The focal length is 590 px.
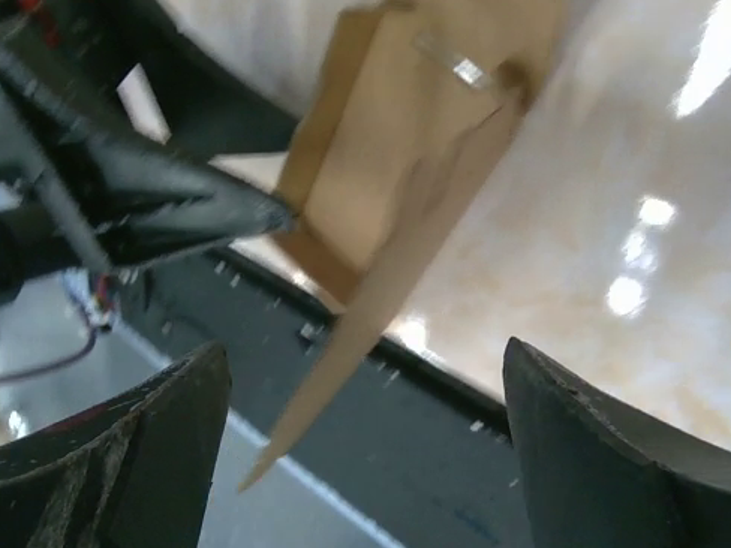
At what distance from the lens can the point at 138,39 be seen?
0.270 meters

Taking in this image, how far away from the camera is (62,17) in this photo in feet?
0.768

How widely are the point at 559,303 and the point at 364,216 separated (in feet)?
0.342

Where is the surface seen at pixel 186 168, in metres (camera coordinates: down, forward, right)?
(-0.041, 0.230, -0.069)

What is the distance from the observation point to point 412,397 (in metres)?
0.323

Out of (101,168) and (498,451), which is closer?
(101,168)

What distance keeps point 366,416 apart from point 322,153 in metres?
0.156

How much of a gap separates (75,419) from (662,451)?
0.088 metres

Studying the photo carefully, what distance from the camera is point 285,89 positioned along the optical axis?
1.030 feet

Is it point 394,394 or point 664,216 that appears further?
point 394,394

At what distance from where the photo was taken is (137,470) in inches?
3.53

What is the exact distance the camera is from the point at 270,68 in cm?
31.6

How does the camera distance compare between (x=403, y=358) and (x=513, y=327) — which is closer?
(x=513, y=327)

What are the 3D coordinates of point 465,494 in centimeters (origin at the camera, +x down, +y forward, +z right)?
(12.0, 31.8, 5.4)

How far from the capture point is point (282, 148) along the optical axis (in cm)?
30.1

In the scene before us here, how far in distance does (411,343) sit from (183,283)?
0.650 ft

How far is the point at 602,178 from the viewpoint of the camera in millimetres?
223

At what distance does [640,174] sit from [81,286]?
0.500 m

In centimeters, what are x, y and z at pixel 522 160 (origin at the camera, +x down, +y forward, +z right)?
(-4.7, 24.2, 6.5)

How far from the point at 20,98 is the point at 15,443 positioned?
161 millimetres

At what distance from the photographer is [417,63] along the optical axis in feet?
0.845

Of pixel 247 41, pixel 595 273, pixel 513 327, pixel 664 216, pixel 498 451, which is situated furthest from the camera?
pixel 247 41

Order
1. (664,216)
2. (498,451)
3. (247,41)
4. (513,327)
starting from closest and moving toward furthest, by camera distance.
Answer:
(664,216) → (513,327) → (498,451) → (247,41)
